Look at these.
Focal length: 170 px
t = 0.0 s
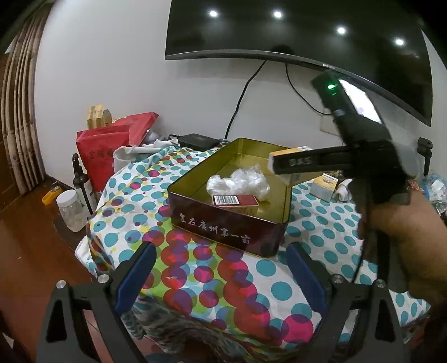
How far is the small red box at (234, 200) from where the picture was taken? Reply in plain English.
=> Maybe 0.235 m.
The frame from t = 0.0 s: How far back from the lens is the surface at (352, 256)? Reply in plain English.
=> Its depth is about 0.189 m.
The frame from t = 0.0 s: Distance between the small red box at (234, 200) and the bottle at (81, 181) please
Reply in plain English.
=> My estimate is 0.431 m.
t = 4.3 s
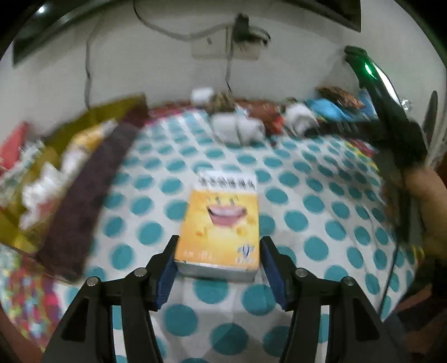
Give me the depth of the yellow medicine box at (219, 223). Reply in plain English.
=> I'd say 0.110 m.
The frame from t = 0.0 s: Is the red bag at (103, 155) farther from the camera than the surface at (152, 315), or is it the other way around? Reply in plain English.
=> That would be the red bag at (103, 155).
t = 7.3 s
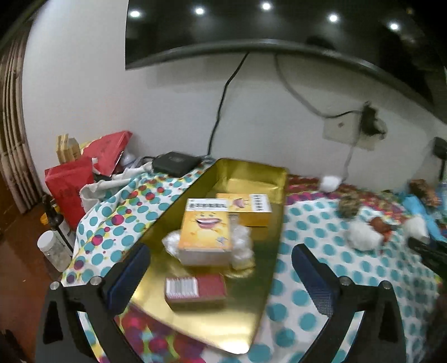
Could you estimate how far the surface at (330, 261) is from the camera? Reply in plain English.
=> About 0.206 m.
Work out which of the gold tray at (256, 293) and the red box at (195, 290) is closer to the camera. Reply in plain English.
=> Pretty sure it's the red box.
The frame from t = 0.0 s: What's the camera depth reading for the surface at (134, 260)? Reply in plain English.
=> 0.081 m.
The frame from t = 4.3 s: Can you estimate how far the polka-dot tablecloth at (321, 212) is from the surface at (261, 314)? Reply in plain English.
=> About 0.117 m apart.
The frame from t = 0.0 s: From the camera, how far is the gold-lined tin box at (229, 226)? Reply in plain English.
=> 0.193 m, roughly.
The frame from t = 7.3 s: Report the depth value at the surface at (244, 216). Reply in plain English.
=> Maybe 0.260 m.
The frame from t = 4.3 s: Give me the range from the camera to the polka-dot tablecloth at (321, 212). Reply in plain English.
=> Maybe 0.156 m.
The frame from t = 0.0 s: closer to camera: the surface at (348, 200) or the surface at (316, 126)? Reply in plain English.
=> Should be the surface at (348, 200).
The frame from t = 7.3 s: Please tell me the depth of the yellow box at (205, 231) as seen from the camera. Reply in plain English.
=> The depth is 0.175 m.
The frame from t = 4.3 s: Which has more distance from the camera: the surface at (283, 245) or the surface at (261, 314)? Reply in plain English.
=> I think the surface at (283, 245).
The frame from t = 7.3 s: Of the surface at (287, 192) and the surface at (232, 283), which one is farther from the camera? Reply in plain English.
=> That's the surface at (287, 192).
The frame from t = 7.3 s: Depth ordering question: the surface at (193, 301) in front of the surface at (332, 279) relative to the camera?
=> No.
